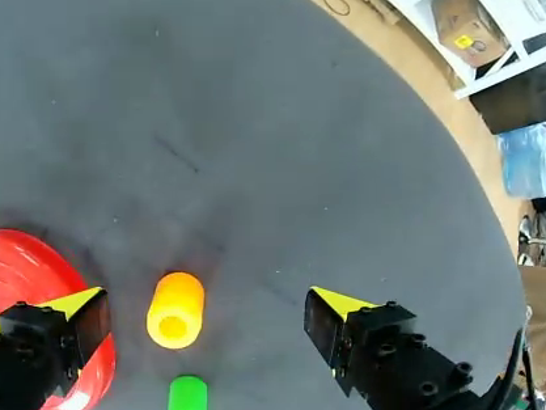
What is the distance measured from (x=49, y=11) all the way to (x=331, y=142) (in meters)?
0.276

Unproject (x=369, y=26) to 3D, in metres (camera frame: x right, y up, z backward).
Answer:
(0.508, 0.825, -1.068)

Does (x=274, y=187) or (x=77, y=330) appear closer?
(x=77, y=330)

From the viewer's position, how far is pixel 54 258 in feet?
0.470

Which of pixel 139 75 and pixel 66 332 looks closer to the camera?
pixel 66 332

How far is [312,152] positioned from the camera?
7.76 inches

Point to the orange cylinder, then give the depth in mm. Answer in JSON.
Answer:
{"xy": [176, 309], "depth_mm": 123}

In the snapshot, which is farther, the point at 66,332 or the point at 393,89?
the point at 393,89

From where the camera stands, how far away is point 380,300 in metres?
0.214

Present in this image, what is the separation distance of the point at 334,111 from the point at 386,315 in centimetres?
16.4

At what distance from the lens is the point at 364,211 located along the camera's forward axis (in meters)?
0.208

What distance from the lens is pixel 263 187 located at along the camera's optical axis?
0.188 meters

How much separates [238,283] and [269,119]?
0.379 feet

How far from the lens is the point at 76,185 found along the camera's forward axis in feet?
0.507

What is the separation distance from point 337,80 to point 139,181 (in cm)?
16.9

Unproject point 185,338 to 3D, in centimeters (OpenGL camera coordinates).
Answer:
(-4.2, -6.9, -12.4)

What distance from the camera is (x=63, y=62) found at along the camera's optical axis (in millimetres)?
148

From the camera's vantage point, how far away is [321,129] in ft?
0.653
